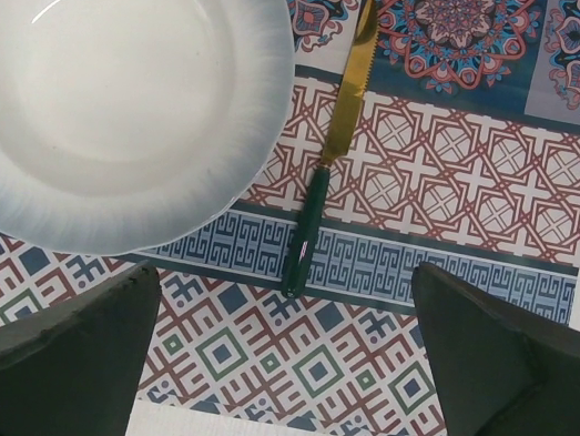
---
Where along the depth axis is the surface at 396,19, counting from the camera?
The surface at 396,19 sits about 10.7 inches away.
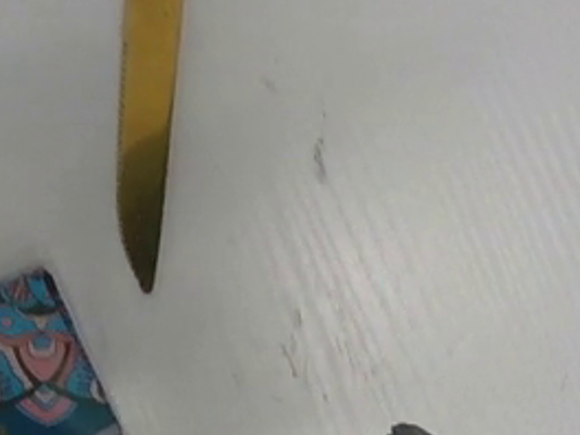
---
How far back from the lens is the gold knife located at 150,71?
Roughly 9.7 inches.
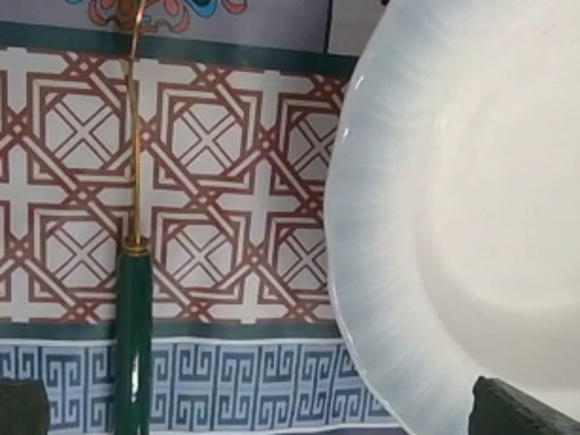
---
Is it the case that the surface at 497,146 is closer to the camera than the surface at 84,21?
No
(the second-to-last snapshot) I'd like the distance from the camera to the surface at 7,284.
9.5 inches from the camera.
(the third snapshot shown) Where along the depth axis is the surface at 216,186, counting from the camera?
About 9.4 inches from the camera.
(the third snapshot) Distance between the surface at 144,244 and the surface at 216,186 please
Roughly 1.2 inches.
